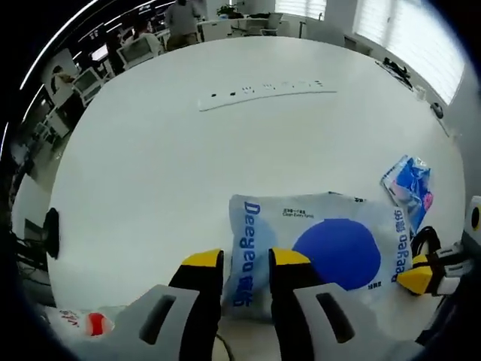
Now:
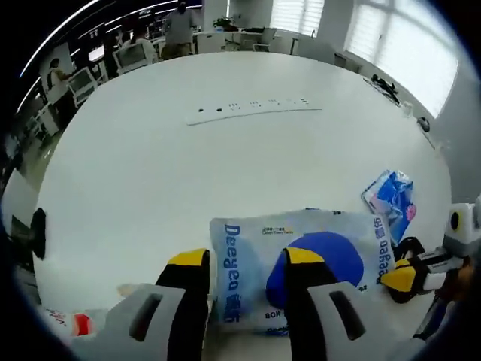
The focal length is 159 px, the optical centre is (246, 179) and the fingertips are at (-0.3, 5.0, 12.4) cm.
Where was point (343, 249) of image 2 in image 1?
[362, 239]
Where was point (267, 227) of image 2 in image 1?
[288, 208]
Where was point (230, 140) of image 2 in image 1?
[245, 123]
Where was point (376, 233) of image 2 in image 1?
[397, 226]
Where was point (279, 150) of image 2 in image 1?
[297, 133]
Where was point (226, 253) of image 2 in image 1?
[244, 232]
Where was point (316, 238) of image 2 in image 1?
[335, 225]
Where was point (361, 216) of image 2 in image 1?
[383, 207]
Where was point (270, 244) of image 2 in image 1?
[289, 226]
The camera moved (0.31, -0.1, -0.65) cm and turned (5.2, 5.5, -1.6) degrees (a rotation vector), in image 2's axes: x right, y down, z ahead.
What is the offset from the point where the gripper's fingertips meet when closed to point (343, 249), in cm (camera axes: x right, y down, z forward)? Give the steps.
Match in image 1: (362, 239)
Lens distortion: too large to triangulate
Depth ≈ 13.2 cm
Right of the camera ≈ 10.2 cm
Down from the camera ≈ 7.3 cm
Offset = (right, down, depth) − fingertips = (10.2, 7.3, 13.2) − (-0.3, 5.0, 12.4) = (10.5, 2.3, 0.8) cm
Between the fingers? no
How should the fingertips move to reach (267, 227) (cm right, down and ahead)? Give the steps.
Match in image 1: (288, 208)
Lens distortion: small
Corrected for the turn = (288, 208) rotated by (-5.2, -5.5, 1.6) degrees = (272, 223)
Shift in x = 272 − 267 = 5 px, too small to triangulate
Depth ≈ 14.2 cm
Right of the camera ≈ 2.0 cm
Down from the camera ≈ 4.4 cm
Offset = (right, down, depth) − fingertips = (2.0, 4.4, 14.2) − (-0.3, 5.0, 12.4) = (2.3, -0.6, 1.8) cm
Between the fingers? no
